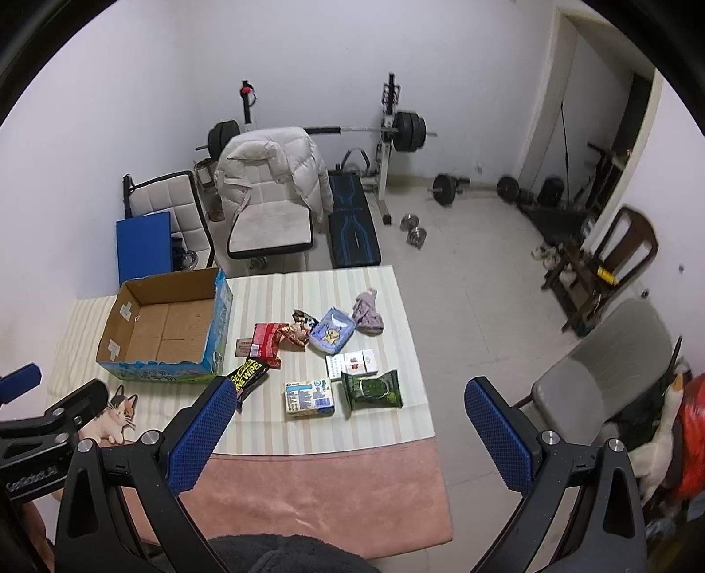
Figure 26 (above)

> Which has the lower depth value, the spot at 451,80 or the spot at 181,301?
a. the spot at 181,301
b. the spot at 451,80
a
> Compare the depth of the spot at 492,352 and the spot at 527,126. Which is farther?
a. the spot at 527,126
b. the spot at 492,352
a
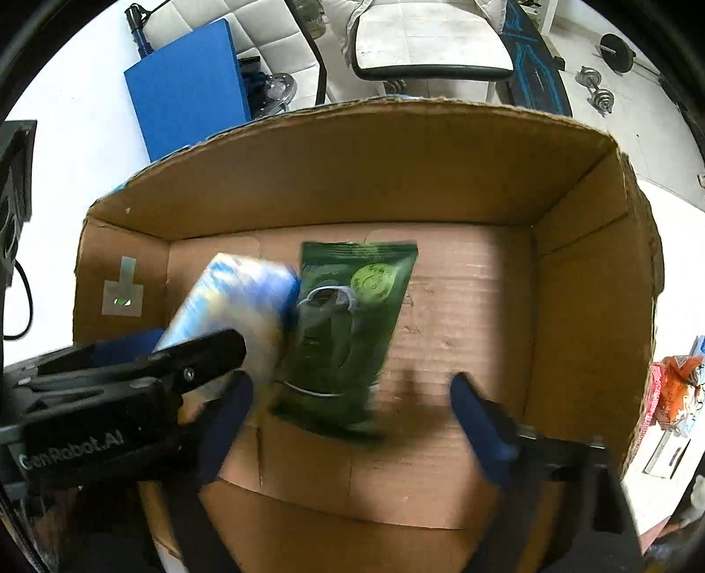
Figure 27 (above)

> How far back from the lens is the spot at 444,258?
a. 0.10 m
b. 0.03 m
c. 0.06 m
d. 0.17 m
d
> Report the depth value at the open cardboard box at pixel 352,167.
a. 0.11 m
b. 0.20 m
a
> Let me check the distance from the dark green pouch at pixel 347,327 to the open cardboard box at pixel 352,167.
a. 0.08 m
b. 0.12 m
a
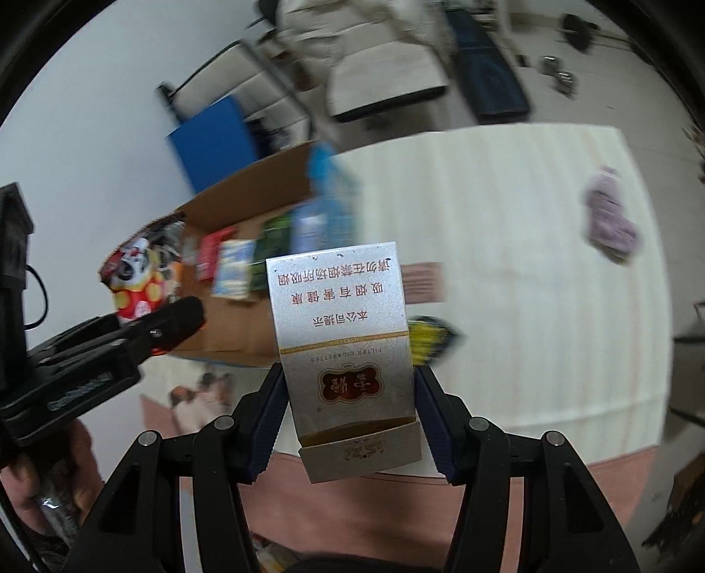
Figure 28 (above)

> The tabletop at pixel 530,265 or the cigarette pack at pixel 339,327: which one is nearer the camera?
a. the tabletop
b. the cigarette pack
b
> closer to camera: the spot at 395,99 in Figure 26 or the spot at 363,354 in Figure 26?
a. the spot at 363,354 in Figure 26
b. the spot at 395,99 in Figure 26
a
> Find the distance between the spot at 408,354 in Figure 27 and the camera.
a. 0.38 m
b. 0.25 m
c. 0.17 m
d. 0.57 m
c
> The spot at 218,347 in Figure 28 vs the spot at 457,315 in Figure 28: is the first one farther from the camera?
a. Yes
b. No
a
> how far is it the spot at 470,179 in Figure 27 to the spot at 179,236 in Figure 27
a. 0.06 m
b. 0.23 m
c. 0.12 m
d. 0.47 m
b
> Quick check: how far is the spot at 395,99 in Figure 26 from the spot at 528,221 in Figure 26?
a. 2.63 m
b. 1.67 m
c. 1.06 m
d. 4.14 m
b
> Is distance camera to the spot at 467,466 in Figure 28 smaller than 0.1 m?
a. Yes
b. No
a
